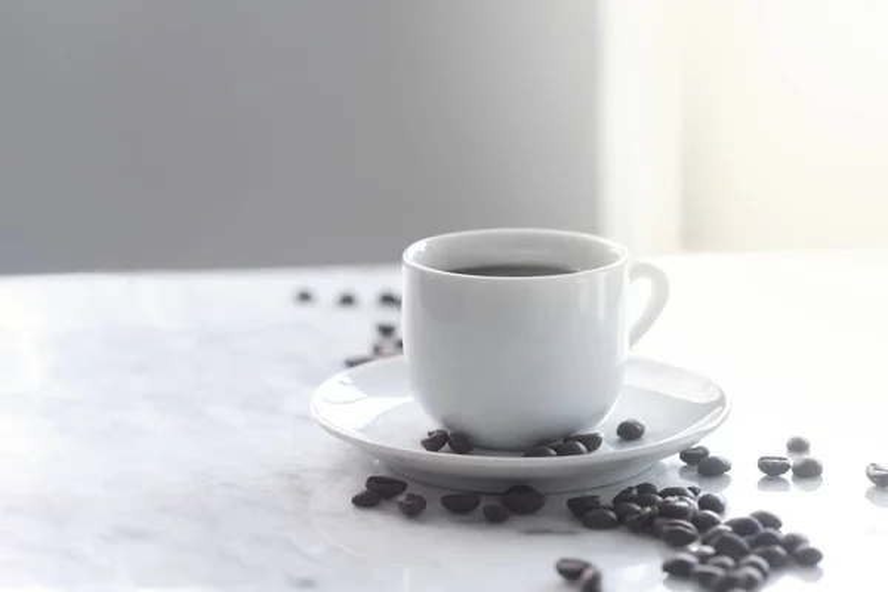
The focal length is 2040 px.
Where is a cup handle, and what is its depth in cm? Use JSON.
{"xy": [653, 301], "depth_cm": 68.9}
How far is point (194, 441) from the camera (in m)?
0.695
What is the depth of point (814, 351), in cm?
79.9
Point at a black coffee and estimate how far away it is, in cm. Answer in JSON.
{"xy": [514, 270], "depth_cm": 67.8}
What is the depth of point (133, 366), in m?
0.793
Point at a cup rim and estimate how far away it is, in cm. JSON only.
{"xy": [582, 236], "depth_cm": 67.1}
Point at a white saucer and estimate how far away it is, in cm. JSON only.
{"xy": [403, 425], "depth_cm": 67.7}
